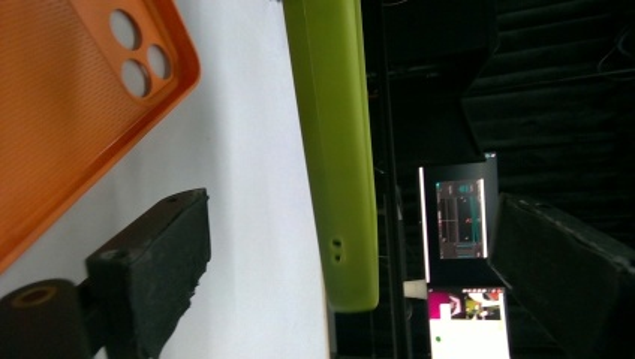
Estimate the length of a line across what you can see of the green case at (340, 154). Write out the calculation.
Real size: about 1.4 cm
Opposite edges: (306, 157), (370, 152)
Size in pixels = sqrt((370 - 306)^2 + (157 - 152)^2) = 64 px
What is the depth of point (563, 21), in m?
1.553
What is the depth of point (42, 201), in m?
0.102
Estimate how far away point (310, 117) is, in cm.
7.0
